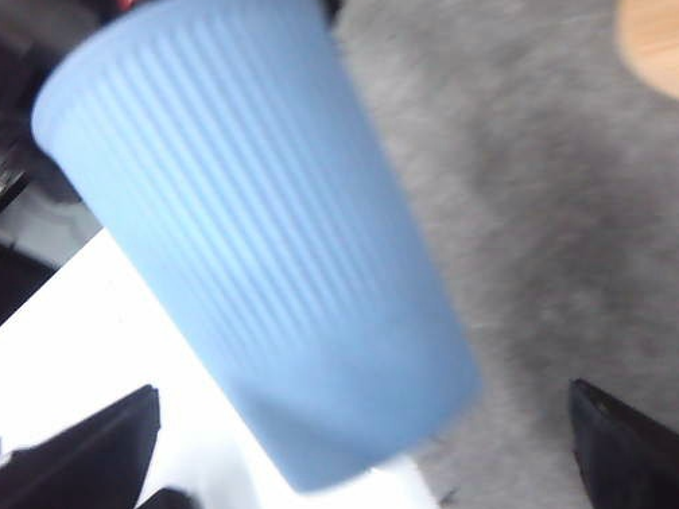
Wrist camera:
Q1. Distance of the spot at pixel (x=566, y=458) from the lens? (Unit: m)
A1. 0.238

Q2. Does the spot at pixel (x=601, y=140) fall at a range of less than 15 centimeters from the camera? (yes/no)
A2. No

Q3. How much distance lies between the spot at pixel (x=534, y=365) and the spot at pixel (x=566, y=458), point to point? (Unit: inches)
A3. 1.6

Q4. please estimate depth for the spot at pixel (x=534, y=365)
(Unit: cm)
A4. 26.4

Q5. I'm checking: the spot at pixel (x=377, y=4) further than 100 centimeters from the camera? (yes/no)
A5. No

